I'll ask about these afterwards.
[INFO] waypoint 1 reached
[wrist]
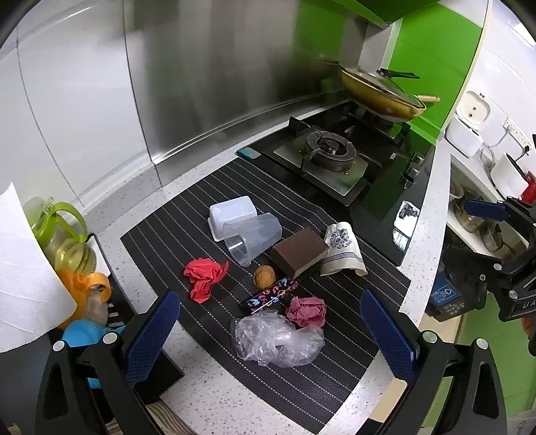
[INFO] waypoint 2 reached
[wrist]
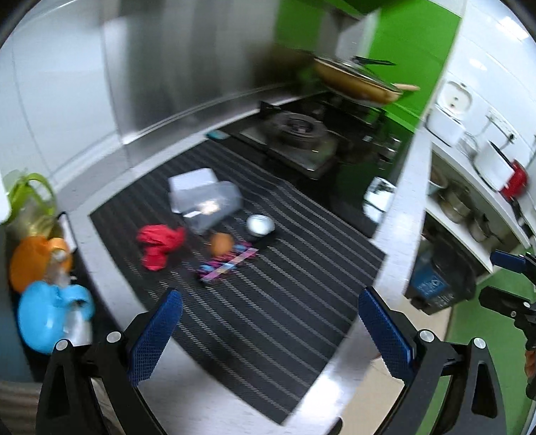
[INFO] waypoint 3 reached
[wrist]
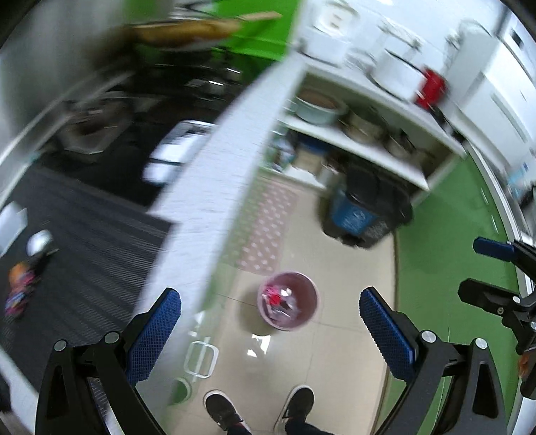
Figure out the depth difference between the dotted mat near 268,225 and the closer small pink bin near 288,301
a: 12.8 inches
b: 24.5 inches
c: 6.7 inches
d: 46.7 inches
a
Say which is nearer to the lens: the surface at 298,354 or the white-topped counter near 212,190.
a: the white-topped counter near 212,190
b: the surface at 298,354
a
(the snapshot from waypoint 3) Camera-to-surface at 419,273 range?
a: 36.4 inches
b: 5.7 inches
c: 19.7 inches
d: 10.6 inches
a
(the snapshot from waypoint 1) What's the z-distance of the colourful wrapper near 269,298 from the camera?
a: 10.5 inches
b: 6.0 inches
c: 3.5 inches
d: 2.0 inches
a
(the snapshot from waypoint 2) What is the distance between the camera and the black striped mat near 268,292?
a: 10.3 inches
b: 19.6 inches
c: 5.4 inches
a
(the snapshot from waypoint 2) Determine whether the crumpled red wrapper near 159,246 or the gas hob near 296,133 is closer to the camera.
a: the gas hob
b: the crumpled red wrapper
b
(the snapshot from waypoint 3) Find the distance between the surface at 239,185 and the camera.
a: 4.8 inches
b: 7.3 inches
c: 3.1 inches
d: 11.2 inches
d
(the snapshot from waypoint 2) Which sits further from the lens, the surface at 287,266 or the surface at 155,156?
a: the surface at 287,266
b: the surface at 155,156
b
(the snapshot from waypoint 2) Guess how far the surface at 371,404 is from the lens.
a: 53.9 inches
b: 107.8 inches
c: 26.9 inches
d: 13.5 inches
c
